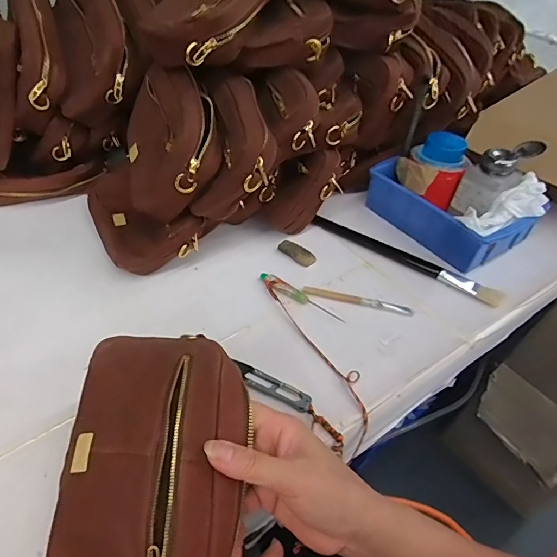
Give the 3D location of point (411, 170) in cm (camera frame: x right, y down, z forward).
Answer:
(18.2, -15.0, 63.7)

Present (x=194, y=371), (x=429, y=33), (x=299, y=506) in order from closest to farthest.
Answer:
(x=299, y=506), (x=194, y=371), (x=429, y=33)

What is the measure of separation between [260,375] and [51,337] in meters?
0.238

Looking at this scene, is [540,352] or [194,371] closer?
[194,371]

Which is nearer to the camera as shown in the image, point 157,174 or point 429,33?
point 157,174

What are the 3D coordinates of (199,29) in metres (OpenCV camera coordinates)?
(-0.086, -0.262, 0.463)

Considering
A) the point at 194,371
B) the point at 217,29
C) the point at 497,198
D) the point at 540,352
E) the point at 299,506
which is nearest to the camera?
the point at 299,506

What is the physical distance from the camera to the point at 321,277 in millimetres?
571

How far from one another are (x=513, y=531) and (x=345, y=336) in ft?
3.645

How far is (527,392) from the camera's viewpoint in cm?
93.9

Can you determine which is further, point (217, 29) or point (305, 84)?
point (305, 84)

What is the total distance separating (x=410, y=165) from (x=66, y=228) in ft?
1.611

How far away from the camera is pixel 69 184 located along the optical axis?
2.126 feet

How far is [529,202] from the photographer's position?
581 millimetres

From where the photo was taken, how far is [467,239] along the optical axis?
0.562 meters

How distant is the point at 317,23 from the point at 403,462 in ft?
3.867

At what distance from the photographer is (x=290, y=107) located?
50.1 cm

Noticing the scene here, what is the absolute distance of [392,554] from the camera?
0.937 ft

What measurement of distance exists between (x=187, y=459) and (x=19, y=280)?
14.82 inches

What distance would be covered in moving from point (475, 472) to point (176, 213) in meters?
1.102

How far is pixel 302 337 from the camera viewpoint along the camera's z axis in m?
0.493

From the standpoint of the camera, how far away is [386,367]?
47.4cm

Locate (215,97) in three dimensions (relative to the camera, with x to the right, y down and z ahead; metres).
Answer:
(-0.076, -0.210, 0.511)
